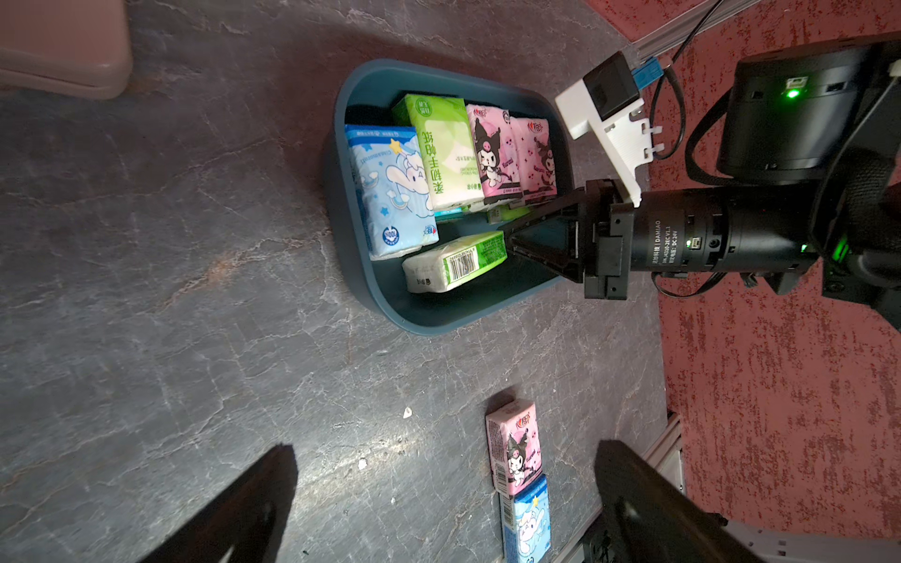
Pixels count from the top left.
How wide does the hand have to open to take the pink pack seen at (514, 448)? 5.5 cm
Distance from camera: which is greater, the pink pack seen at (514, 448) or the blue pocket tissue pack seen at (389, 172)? the pink pack
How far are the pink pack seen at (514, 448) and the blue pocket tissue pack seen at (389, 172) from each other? 26.4 cm
